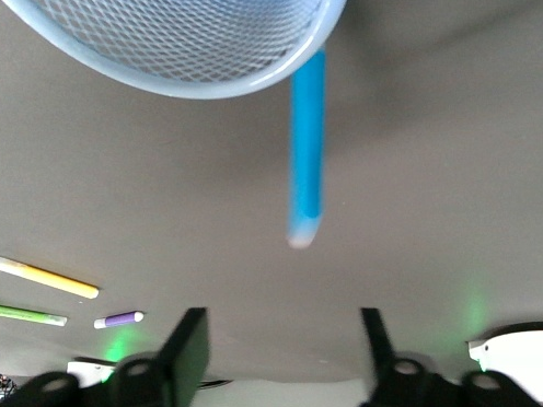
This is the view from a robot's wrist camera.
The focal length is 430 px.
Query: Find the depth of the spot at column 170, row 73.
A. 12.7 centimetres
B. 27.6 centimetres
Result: A. 12.7 centimetres
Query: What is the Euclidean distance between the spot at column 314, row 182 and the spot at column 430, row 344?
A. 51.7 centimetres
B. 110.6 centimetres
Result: A. 51.7 centimetres
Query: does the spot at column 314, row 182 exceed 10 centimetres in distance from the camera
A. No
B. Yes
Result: B. Yes
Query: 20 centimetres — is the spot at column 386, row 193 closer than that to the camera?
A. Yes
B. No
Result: B. No
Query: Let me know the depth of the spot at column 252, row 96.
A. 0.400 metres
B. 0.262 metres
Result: B. 0.262 metres
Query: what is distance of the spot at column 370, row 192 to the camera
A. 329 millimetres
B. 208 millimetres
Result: A. 329 millimetres
